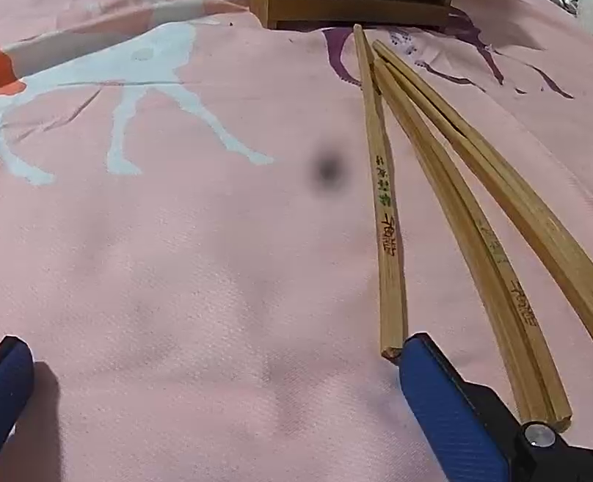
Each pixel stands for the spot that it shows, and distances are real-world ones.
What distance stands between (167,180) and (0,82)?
5.25 inches

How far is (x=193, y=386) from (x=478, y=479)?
7.1cm

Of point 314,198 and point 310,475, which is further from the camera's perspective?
point 314,198

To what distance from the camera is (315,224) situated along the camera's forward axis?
15.3cm

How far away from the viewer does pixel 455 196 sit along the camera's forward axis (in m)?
0.167

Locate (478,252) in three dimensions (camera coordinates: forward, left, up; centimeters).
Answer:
(14.8, -6.4, -0.5)

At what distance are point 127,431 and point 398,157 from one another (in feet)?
0.478

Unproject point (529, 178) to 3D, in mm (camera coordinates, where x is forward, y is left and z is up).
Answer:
(186, -108, 26)

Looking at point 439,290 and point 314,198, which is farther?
point 314,198

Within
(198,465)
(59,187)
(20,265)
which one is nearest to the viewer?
(198,465)

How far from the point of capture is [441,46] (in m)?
0.269

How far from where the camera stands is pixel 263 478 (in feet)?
0.309

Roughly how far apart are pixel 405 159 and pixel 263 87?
79 millimetres

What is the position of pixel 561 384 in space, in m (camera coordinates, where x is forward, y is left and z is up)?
(0.114, -0.081, -0.043)

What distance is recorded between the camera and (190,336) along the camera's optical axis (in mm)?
117

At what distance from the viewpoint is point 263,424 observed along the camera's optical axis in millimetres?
104

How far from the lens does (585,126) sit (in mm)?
231

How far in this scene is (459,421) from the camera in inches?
3.44

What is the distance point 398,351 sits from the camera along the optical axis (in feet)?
0.399

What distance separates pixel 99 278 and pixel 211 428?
0.057 meters

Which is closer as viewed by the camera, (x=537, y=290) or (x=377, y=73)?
(x=537, y=290)

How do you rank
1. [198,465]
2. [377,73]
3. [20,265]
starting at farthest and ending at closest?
[377,73], [20,265], [198,465]

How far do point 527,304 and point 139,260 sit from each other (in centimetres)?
12.5
